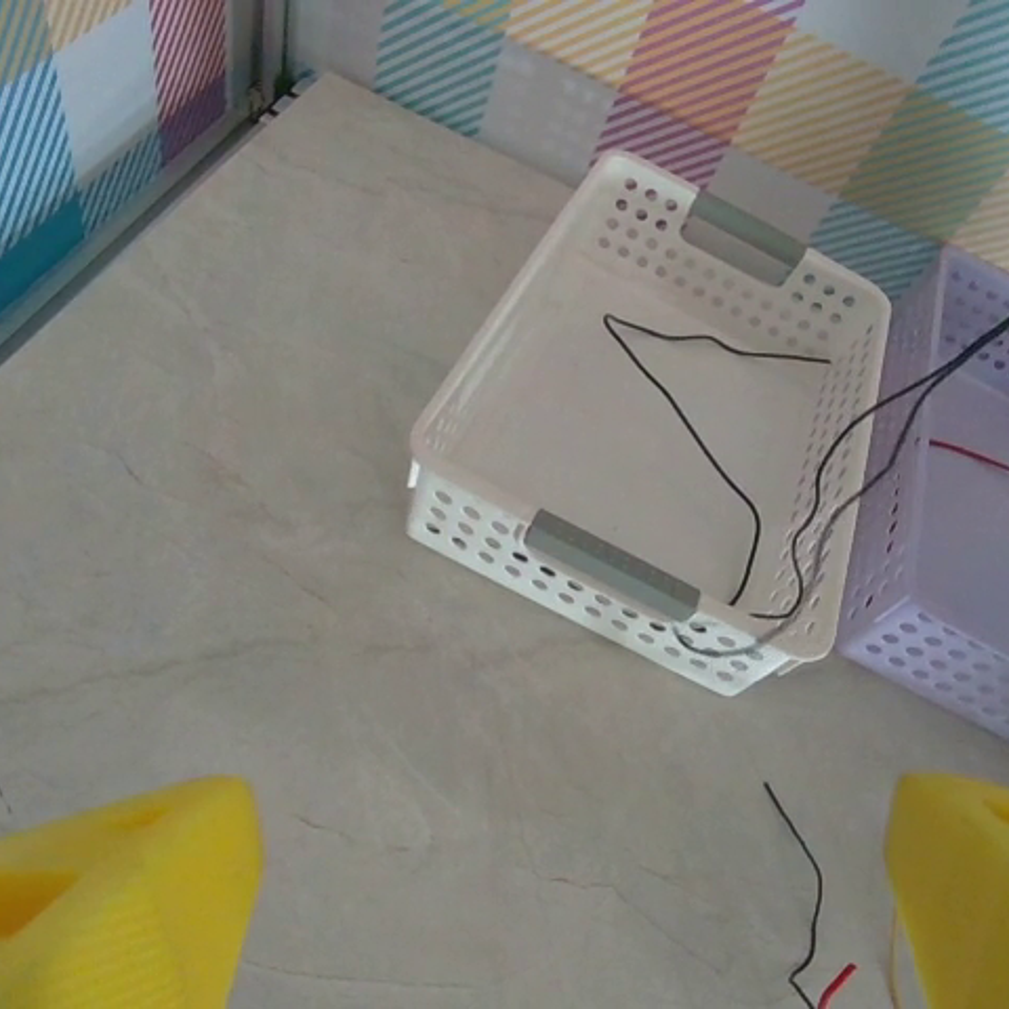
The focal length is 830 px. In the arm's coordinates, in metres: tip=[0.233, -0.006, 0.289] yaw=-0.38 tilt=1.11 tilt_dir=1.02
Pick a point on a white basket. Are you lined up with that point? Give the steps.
White basket: pixel (543, 431)
Spot straight below the gripper: below the picture
Error right in the picture ≈ 0.076 m
Error up in the picture ≈ 0.293 m
Picture right, in the arm's axes = (cos(yaw), sin(yaw)) = (cos(-0.38), sin(-0.38)) = (0.929, -0.371)
Picture up, in the arm's axes = (-sin(yaw), cos(yaw)) = (0.371, 0.929)
Move = error right × picture right + error up × picture up = 0.076 × (0.929, -0.371) + 0.293 × (0.371, 0.929) = (0.179, 0.244) m
New position = tip + move = (0.233, -0.006) + (0.179, 0.244) = (0.412, 0.238) m
Length of the move = √(0.179² + 0.244²) = 0.303 m
Lined up (within 0.02 m)? 0.303 ≥ 0.02, so no
